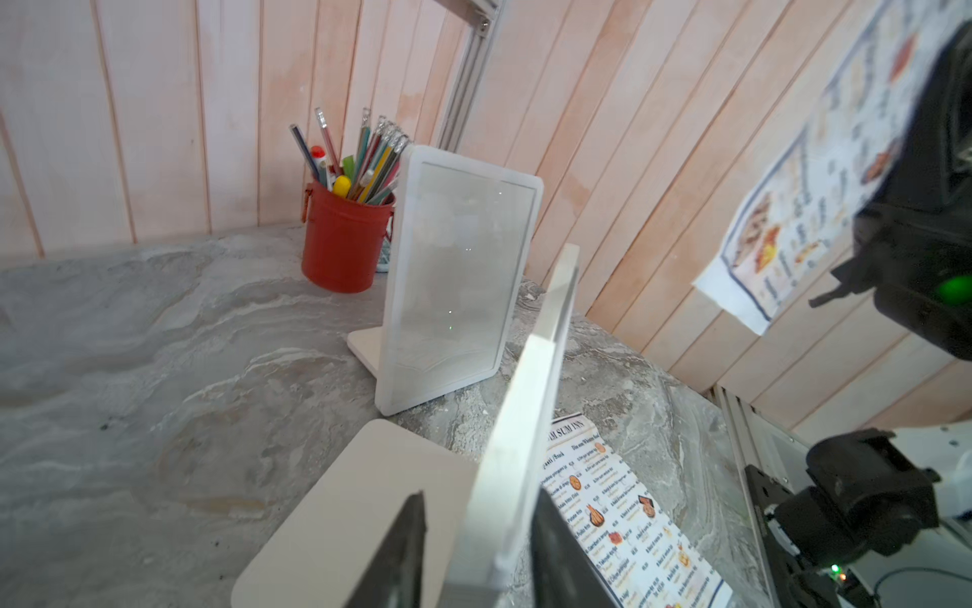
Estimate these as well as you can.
(1) In the wrist cam view, is the DIM SUM INN menu at (x=653, y=568) up or down from where the gripper points, and by how much in cm?
Solution: 24.8 centimetres down.
(2) How far must I translate sideways so my jaws align with the red pencil cup in cm?
Solution: 14.7 centimetres to the left.
(3) if the hand moves 20 centimetres straight ahead, does it still fall short of the red pencil cup
Solution: Yes.
(4) L/R offset to the DIM SUM INN menu at (x=653, y=568) from the tips in cm?
Solution: 16.1 centimetres to the right.
(5) what's the forward distance to the DIM SUM INN menu at (x=653, y=568) from the fingertips along the gripper's axis
[cm]
Solution: About 11.5 centimetres.
